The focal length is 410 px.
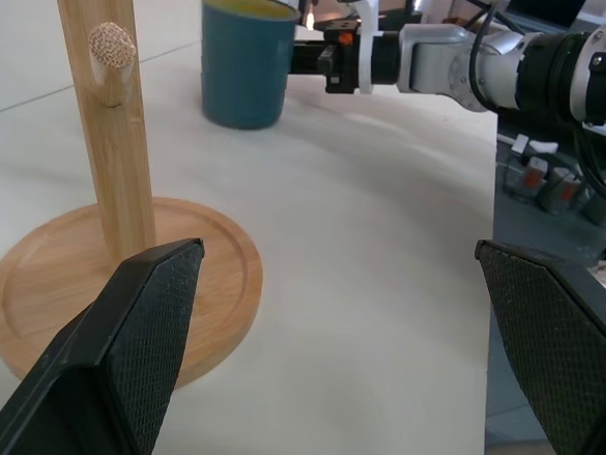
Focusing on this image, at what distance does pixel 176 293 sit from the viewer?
0.277 ft

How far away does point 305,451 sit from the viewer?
0.551ft

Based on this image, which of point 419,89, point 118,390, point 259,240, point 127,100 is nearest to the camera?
point 118,390

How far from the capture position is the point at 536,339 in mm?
76

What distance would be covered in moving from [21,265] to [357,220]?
0.670 feet

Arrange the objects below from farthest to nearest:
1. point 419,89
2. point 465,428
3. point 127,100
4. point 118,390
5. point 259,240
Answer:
point 419,89 > point 259,240 > point 465,428 > point 127,100 > point 118,390

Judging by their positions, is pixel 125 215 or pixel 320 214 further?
pixel 320 214

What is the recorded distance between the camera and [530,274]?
79 mm

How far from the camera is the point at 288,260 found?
25.3 centimetres

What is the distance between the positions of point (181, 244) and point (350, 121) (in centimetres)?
35.6

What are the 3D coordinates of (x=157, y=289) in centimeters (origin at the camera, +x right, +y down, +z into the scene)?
(-2.6, 1.1, 7.5)

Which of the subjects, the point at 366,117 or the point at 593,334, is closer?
the point at 593,334

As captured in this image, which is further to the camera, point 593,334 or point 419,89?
point 419,89

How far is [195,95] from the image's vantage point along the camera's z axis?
0.41 metres

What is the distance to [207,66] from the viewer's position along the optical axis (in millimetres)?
345

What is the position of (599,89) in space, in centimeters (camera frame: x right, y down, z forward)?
(20.7, -9.7, 28.1)

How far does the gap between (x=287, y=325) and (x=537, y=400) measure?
15.0 cm

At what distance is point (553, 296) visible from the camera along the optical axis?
72mm

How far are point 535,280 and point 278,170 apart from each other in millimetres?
267

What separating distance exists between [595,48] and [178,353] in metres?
0.34

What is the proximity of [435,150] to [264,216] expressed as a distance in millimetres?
212

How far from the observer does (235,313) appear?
0.20 m

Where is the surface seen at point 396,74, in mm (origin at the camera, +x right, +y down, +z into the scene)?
(88, -145, 384)
